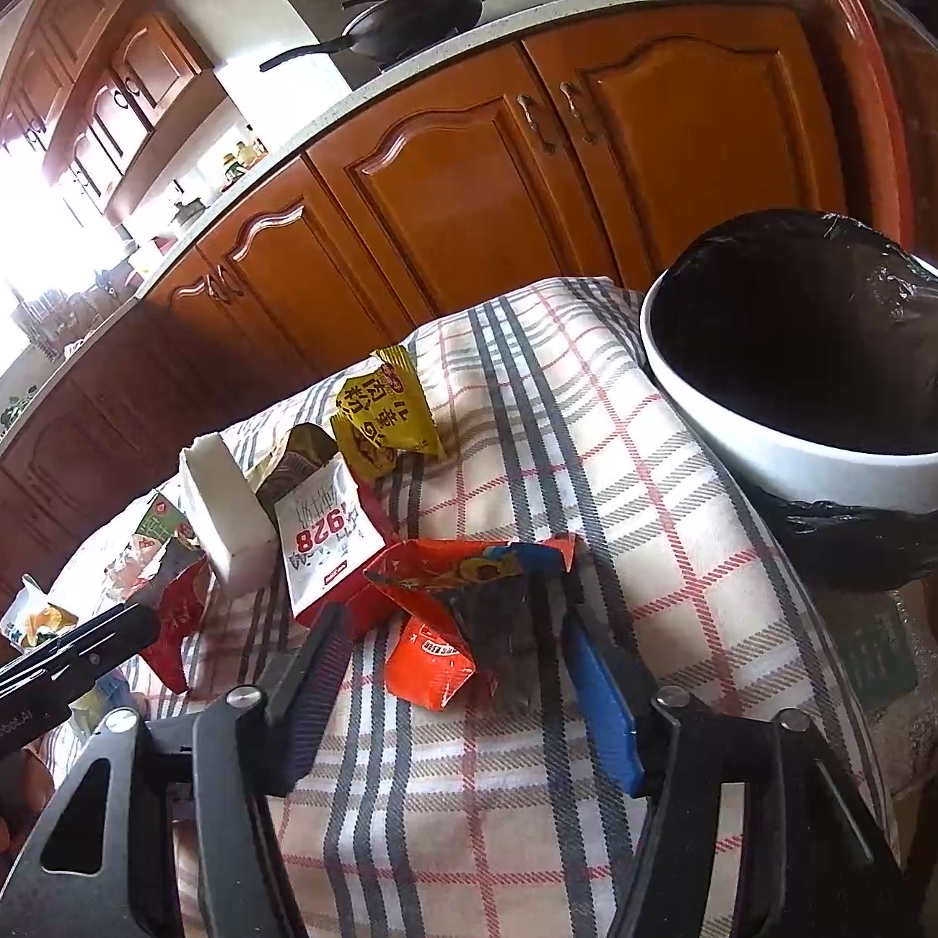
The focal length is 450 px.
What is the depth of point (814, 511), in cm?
11.5
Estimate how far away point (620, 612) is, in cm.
13.0
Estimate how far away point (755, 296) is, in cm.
20.6
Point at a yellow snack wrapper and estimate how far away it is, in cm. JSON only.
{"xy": [382, 402], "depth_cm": 21.4}
